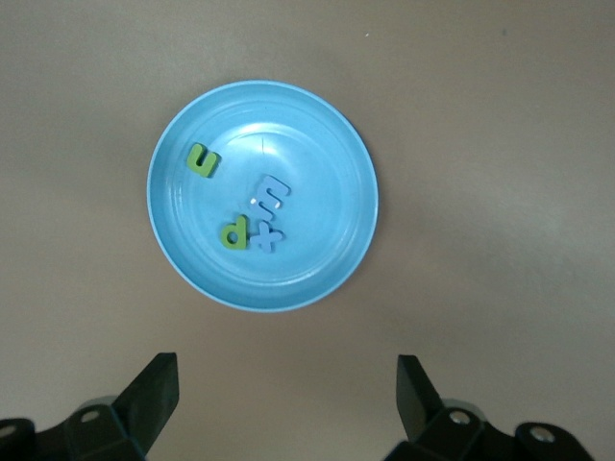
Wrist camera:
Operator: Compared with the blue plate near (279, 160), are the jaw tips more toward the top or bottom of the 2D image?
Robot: bottom
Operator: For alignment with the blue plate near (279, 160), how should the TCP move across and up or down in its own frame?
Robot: 1.8 cm to the left / 11.3 cm up
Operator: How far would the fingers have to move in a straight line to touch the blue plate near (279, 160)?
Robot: about 21.0 cm
